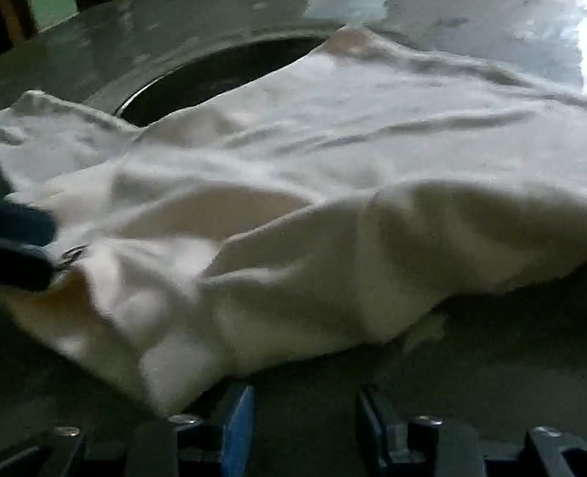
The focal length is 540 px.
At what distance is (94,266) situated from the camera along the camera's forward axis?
21.4cm

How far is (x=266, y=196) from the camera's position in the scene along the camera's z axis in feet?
0.809

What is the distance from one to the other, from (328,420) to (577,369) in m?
0.088

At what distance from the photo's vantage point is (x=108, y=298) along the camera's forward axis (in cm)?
20.5

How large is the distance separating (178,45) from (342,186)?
36.2 cm

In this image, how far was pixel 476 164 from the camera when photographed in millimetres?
253

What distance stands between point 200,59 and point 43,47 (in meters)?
0.379

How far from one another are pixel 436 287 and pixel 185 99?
294 mm

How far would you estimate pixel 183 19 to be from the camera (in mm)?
630

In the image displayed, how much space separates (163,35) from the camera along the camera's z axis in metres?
0.585

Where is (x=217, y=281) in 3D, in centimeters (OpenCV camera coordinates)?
(-2.7, 1.5, 18.8)

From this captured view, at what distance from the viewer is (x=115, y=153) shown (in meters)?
0.335

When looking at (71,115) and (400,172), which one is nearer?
(400,172)

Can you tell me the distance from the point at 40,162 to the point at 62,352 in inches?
8.21

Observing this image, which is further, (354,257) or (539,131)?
(539,131)

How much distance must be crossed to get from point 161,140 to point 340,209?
0.182 meters

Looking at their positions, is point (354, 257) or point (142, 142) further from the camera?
point (142, 142)

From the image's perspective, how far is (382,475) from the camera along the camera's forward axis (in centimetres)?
9.5

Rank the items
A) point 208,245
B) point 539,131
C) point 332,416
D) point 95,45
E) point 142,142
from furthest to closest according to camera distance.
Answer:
1. point 95,45
2. point 142,142
3. point 539,131
4. point 208,245
5. point 332,416

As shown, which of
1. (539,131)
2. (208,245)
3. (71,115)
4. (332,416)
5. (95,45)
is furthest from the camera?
(95,45)

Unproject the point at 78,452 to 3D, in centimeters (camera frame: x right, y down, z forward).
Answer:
(-3.8, 3.7, 8.4)

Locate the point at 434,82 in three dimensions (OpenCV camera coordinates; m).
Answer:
(0.093, -0.105, 0.342)

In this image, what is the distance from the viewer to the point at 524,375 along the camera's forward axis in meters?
0.167
